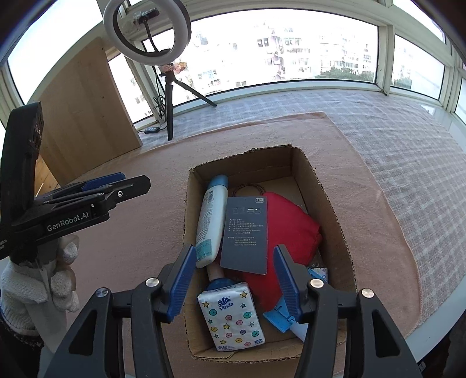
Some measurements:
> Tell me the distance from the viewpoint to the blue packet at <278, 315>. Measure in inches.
6.7in
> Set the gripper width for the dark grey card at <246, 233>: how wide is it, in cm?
4.9cm
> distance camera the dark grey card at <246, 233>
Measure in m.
0.199m
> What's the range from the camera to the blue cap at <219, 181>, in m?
0.266m
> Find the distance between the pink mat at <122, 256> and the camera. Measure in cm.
27.9cm
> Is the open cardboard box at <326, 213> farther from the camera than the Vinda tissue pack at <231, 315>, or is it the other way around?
the open cardboard box
